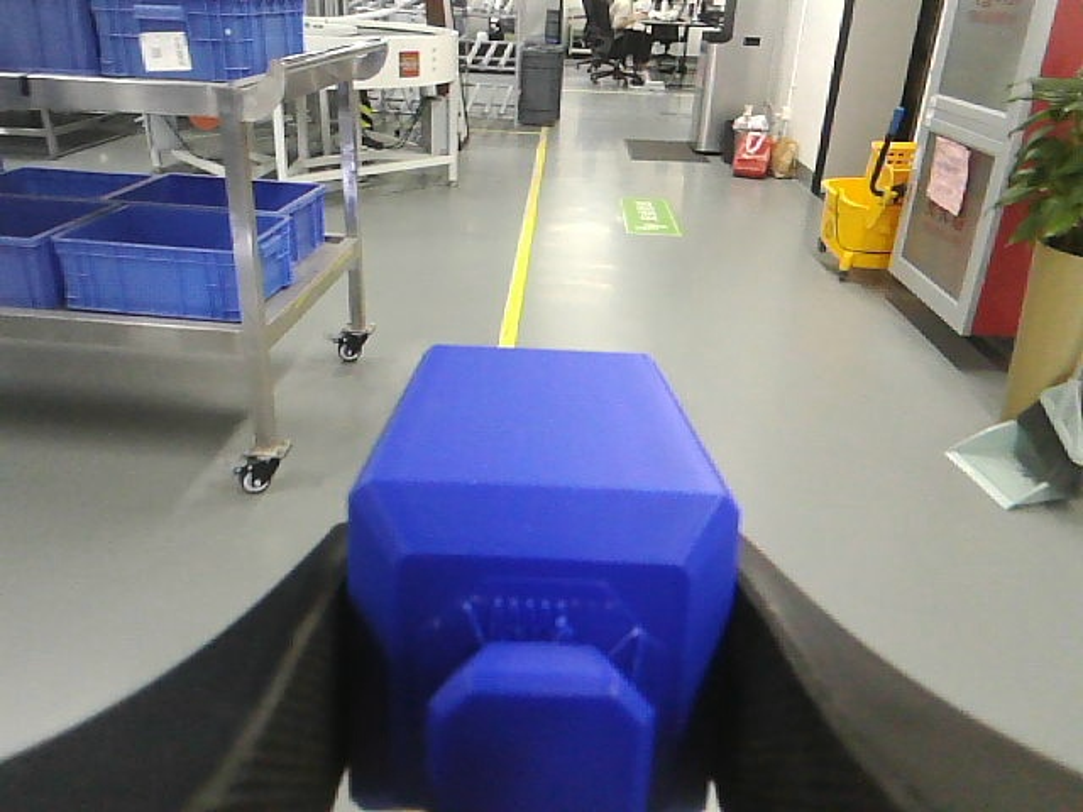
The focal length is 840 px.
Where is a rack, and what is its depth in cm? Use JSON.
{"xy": [239, 102], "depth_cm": 156.4}
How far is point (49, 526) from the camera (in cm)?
176.5
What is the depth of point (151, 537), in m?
1.745
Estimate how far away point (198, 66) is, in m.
1.734
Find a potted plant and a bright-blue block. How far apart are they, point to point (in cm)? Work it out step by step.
Potted plant: at (1046, 173), depth ≈ 212.9 cm
Bright-blue block: at (538, 499), depth ≈ 10.2 cm
Difference in the image plane ≈ 137.0 cm
Depth difference = 212.9 − 10.2 = 202.7 cm
Distance = √(difference in the image plane² + depth difference²) = √(137.0² + 202.7²) = 244.7 cm
